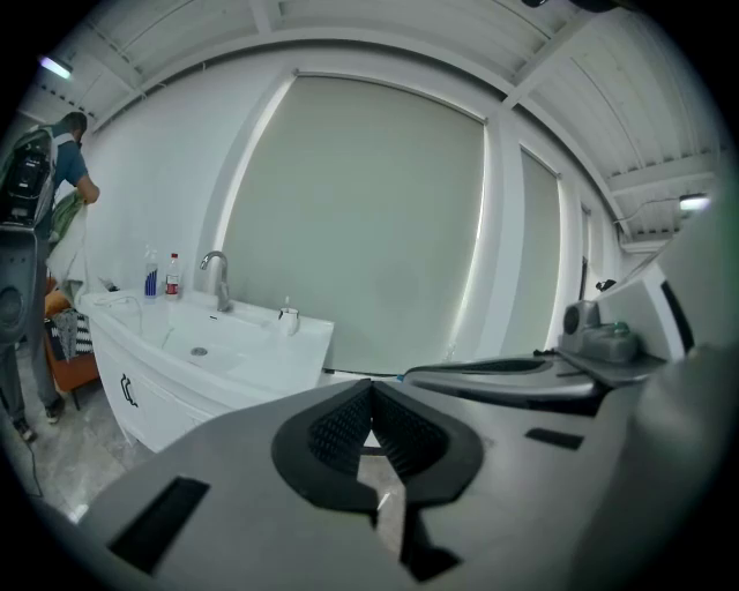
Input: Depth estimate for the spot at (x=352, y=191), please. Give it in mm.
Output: 899
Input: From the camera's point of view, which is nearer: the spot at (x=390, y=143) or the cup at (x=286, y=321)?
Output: cup at (x=286, y=321)
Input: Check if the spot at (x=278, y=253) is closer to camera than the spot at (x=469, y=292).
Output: Yes.
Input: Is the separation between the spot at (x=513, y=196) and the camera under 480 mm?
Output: No.
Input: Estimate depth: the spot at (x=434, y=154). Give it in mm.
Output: 953
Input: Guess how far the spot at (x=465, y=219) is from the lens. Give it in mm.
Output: 1020
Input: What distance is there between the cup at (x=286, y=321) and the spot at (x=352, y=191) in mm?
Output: 777
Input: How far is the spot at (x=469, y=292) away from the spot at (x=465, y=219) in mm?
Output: 487
